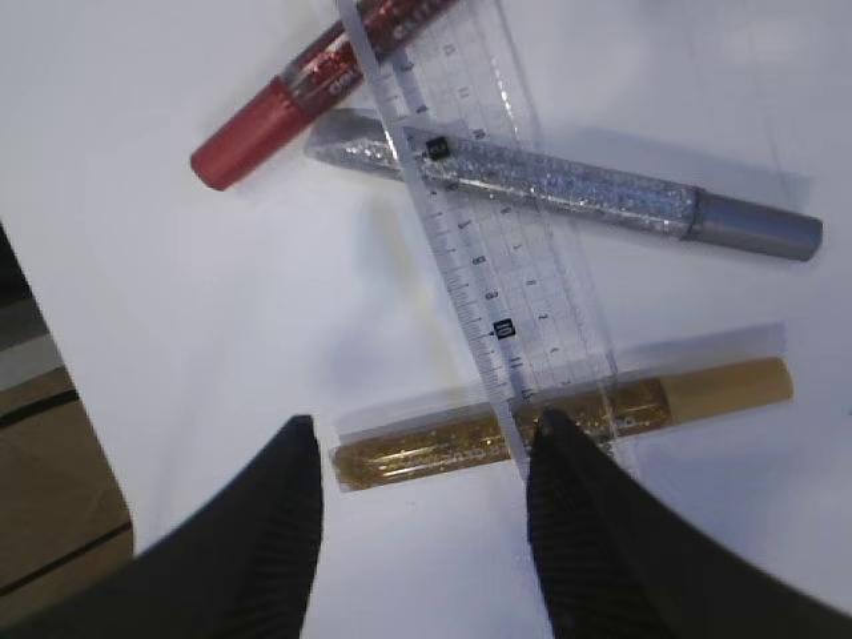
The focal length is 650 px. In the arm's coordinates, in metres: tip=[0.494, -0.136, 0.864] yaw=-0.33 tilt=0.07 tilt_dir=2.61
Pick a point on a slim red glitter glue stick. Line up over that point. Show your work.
Slim red glitter glue stick: at (314, 83)
Spot straight below the gripper: (435, 283)
Gap right in the image ≈ -0.030 m
Gap up in the image ≈ 0.054 m
Image right, in the arm's axes = (cos(yaw), sin(yaw)) = (cos(-0.33), sin(-0.33)) = (0.946, -0.324)
Image up, in the arm's axes = (-sin(yaw), cos(yaw)) = (0.324, 0.946)
Move = gap right × image right + gap up × image up = -0.030 × (0.946, -0.324) + 0.054 × (0.324, 0.946) = (-0.011, 0.061) m
Target = tip + move = (0.494, -0.136) + (-0.011, 0.061) = (0.483, -0.075) m
Length of the move = √((-0.011)² + 0.061²) = 0.062 m
Lined up before moving (within 0.02 m)? 0.062 ≥ 0.02, so no
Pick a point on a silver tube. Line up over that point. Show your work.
Silver tube: at (637, 203)
Spot straight below the gripper: (435, 283)
Gap right in the image ≈ 0.051 m
Gap up in the image ≈ 0.027 m
Image right, in the arm's axes = (cos(yaw), sin(yaw)) = (cos(-0.33), sin(-0.33)) = (0.946, -0.324)
Image up, in the arm's axes = (-sin(yaw), cos(yaw)) = (0.324, 0.946)
Move = gap right × image right + gap up × image up = 0.051 × (0.946, -0.324) + 0.027 × (0.324, 0.946) = (0.057, 0.009) m
Target = tip + move = (0.494, -0.136) + (0.057, 0.009) = (0.551, -0.127) m
Length of the move = √(0.057² + 0.009²) = 0.058 m
Lined up before moving (within 0.02 m)? 0.058 ≥ 0.02, so no
